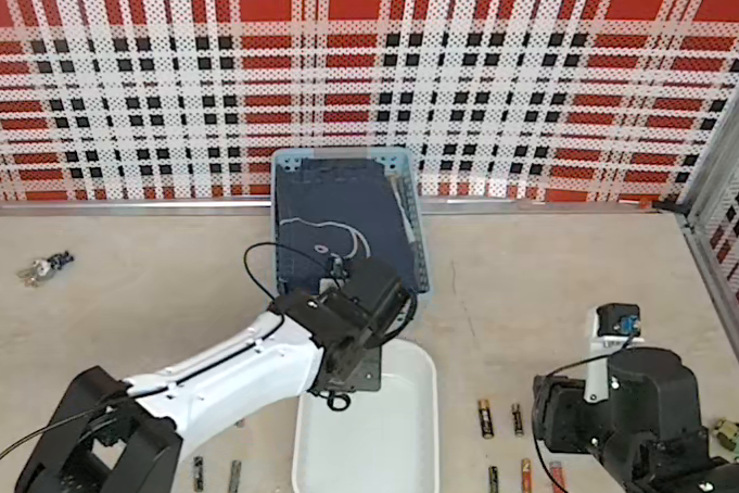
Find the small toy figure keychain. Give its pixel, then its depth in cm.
(33, 274), 113.0 cm
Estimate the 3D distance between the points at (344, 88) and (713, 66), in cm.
50.6
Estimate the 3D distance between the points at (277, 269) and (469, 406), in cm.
30.3
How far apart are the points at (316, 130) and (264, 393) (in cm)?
65.2
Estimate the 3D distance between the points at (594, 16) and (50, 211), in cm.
85.2
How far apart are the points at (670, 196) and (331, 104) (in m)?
0.571
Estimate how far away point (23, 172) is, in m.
1.249
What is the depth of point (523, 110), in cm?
117.0
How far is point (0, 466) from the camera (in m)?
0.492
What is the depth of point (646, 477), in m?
0.626
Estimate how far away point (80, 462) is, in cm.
56.7
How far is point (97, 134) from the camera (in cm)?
119.7
